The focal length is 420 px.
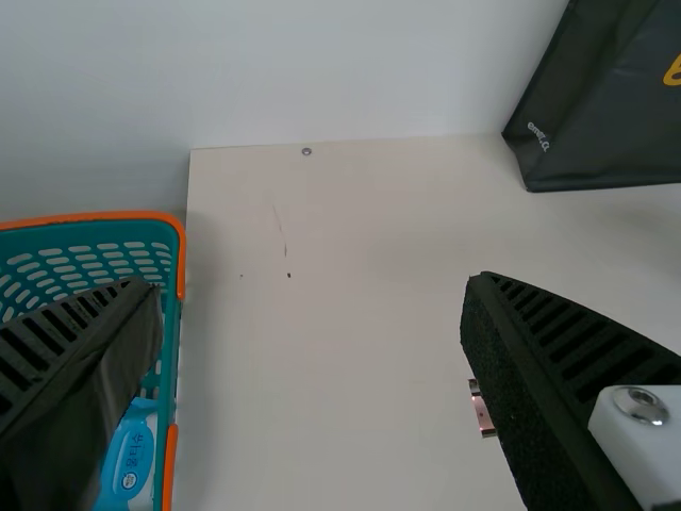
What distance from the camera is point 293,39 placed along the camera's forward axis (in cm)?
48.8

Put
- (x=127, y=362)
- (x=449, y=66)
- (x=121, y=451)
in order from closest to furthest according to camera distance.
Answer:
(x=127, y=362) → (x=121, y=451) → (x=449, y=66)

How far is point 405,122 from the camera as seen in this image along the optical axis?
62.2cm

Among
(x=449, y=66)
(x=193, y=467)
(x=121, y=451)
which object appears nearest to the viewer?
(x=193, y=467)

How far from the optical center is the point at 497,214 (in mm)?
579

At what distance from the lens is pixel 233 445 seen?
1.346 ft

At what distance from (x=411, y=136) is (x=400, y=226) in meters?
0.17

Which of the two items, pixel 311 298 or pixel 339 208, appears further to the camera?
pixel 339 208

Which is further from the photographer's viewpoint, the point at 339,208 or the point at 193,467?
the point at 339,208

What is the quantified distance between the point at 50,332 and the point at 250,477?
37.4 cm

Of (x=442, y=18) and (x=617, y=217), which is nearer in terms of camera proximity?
(x=442, y=18)

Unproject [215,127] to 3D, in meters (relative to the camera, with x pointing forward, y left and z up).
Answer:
(0.577, 0.174, 0.170)

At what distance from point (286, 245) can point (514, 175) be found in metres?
0.36

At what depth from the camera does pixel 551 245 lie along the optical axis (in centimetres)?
55.7

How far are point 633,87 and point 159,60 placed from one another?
1.810 ft

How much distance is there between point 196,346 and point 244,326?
0.06 metres

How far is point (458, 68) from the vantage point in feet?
1.82

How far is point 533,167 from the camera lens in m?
0.59

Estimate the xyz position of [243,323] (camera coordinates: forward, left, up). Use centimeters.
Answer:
(47.6, 11.2, -8.5)

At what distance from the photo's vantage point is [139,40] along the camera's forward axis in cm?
46.2

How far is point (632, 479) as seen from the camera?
0.06m

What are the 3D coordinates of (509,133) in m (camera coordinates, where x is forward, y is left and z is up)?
(0.646, -0.264, 0.181)

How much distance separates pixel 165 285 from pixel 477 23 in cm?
54.2
